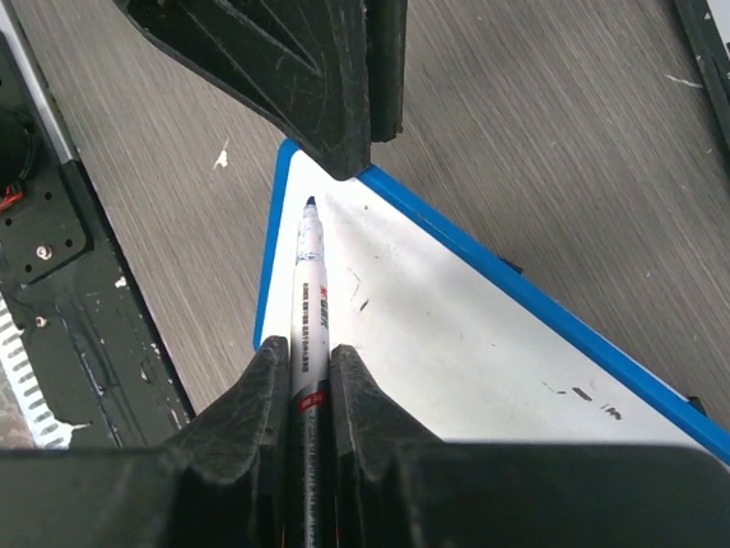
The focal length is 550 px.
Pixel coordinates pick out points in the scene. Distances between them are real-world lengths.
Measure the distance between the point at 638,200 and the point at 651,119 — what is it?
0.05 meters

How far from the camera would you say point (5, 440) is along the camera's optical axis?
40.4cm

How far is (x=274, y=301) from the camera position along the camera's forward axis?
0.28m

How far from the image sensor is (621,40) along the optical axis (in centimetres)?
34.4

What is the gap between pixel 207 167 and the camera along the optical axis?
0.39 metres

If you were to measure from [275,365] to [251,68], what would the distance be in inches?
3.35

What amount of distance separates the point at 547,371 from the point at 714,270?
210mm

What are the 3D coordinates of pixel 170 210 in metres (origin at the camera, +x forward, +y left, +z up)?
(0.390, 0.141, 0.045)

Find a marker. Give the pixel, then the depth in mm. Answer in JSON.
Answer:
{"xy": [310, 277], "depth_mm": 154}

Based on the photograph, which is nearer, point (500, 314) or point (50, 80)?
point (500, 314)

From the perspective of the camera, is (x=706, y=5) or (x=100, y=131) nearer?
(x=706, y=5)

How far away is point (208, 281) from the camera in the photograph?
38.4 cm

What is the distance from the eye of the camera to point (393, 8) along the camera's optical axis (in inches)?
6.03

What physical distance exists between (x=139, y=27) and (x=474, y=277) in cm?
11.8

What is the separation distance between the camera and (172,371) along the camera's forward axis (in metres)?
0.39

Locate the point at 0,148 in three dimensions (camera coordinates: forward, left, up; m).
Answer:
(0.362, 0.251, 0.087)

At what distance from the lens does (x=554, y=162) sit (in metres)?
0.35

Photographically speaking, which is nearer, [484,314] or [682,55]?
[484,314]
